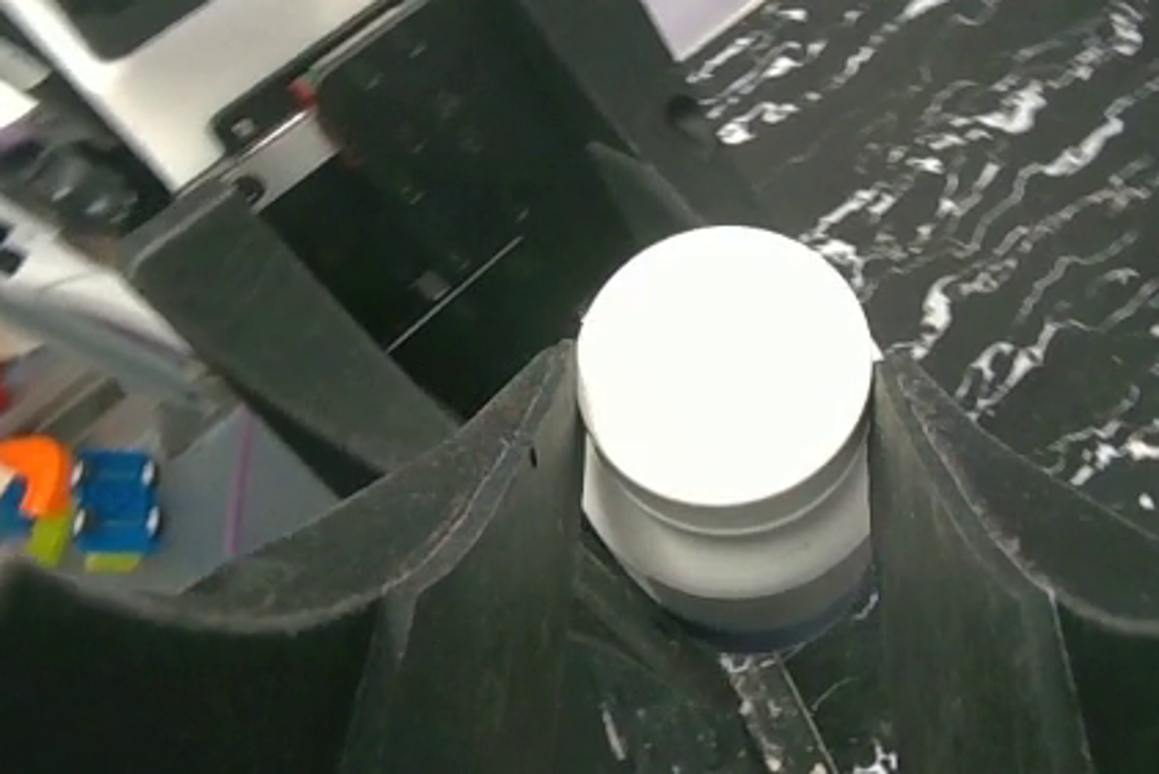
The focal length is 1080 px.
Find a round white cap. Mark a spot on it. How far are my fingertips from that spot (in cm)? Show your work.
Where the fingertips would meet: at (728, 378), depth ~ 14.9 cm
Round white cap: at (722, 345), depth ~ 14.0 cm
Forward = object depth - fingertip depth = 14.0 - 14.9 = -0.9 cm
Right of the fingertips ~ -0.1 cm
Down from the fingertips ~ -0.5 cm
Distance = sqrt(forward**2 + right**2 + down**2) = sqrt((-0.9)**2 + (-0.1)**2 + (-0.5)**2) = 1.0 cm
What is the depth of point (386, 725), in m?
0.060
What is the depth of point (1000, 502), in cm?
9.2
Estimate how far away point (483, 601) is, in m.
0.082
